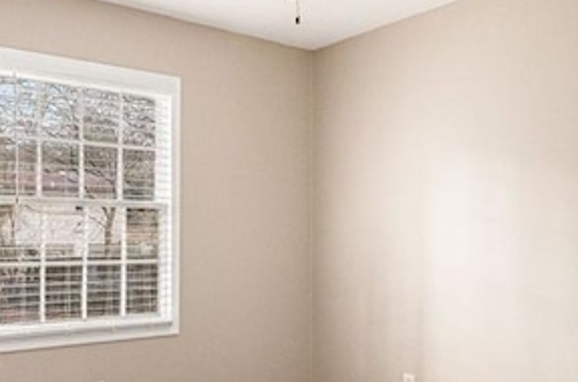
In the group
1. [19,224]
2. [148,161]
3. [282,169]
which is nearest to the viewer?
[19,224]

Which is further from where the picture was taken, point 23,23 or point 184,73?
point 184,73

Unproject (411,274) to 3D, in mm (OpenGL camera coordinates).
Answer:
(701, -502, -3943)

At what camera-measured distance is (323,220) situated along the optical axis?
177 inches

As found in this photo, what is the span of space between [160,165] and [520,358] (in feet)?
7.21

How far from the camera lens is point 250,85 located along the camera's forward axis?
14.0 ft

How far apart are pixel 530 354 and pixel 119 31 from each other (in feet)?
9.03

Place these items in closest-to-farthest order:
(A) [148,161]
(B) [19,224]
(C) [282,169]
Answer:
(B) [19,224]
(A) [148,161]
(C) [282,169]

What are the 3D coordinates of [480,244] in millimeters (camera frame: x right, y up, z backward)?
(993, -297, -3643)

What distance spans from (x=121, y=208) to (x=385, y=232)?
1618 millimetres

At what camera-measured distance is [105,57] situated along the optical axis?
3.53m

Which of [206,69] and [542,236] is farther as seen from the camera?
[206,69]

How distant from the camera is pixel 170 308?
376 centimetres

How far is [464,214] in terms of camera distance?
147 inches

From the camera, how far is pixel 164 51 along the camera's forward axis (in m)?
3.82

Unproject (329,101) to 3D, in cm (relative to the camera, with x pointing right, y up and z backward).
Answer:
(24, 59, -451)

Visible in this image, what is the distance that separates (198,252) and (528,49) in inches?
80.7

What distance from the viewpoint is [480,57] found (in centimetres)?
371

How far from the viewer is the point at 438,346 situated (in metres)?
3.78

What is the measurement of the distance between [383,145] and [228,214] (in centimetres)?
103

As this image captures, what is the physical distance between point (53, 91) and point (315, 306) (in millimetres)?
2266

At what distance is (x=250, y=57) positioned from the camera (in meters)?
4.29

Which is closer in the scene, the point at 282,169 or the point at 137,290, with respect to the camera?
the point at 137,290
